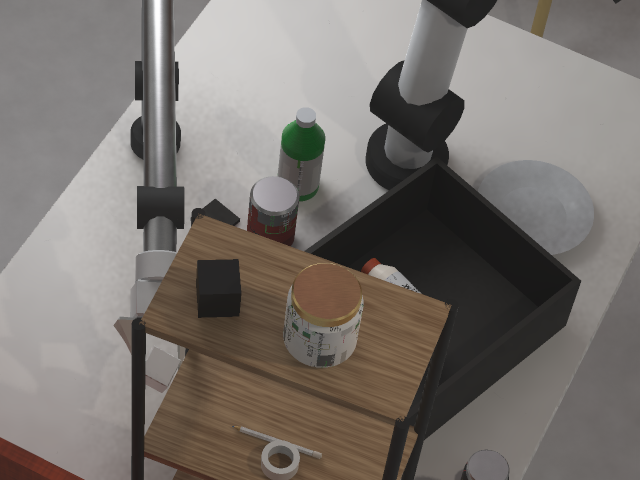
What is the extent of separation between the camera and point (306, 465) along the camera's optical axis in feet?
7.516

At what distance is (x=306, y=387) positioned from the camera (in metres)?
2.030

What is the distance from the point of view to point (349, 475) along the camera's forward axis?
7.506ft

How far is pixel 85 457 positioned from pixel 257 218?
445 millimetres

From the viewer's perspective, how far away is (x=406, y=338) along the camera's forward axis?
2.076 meters

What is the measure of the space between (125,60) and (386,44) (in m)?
1.046

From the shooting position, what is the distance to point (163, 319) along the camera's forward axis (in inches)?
81.25

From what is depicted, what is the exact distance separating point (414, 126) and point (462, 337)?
1.072 ft

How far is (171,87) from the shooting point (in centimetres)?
266.1

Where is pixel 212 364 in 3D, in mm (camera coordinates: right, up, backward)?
(-137, -159, -2365)

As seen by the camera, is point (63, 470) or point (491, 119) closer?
point (63, 470)

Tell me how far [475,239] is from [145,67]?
57.8cm

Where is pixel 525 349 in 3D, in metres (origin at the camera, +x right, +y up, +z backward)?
(0.304, -0.162, -2.733)

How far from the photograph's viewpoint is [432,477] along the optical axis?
263.2cm

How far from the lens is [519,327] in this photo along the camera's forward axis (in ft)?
8.696

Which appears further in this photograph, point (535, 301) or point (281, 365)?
point (535, 301)

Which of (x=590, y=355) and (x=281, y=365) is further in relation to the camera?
(x=590, y=355)
